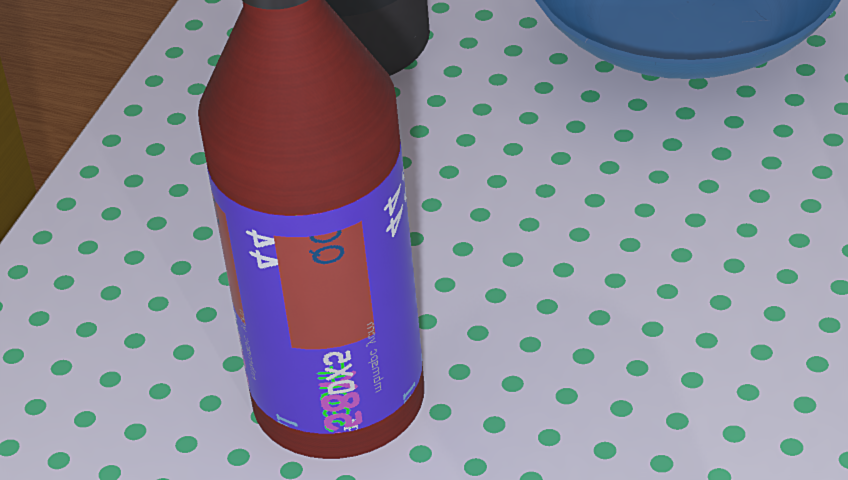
the surface at column 301, row 151-to-surface at column 113, row 268 depth gap - 0.189 metres
measured depth of the surface at column 429, row 411 - 0.792 metres
distance the surface at column 301, row 151 to the surface at column 25, row 438 - 0.200 metres
the surface at column 403, row 100 depth value - 0.931 metres
distance camera to the surface at column 25, row 438 - 0.796 metres
depth at the surface at column 488, row 261 - 0.851 metres
lens-to-surface at column 98, row 364 distance - 0.822 metres
